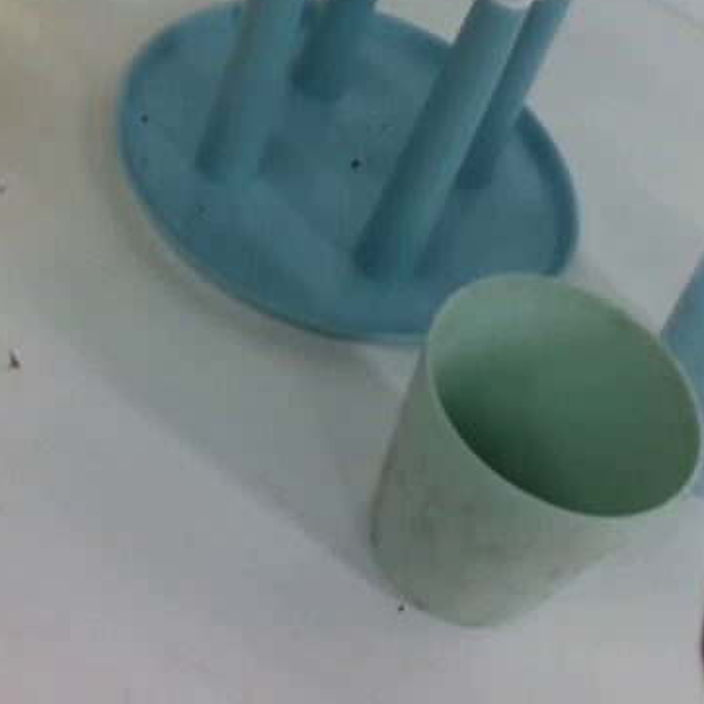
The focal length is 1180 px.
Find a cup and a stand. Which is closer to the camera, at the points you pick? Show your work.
Cup: pixel (541, 451), depth ≈ 36.2 cm
Stand: pixel (355, 168), depth ≈ 47.5 cm
Compare the depths: 36.2 < 47.5
Answer: cup
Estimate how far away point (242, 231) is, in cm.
43.2
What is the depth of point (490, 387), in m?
0.357
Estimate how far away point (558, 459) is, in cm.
35.8
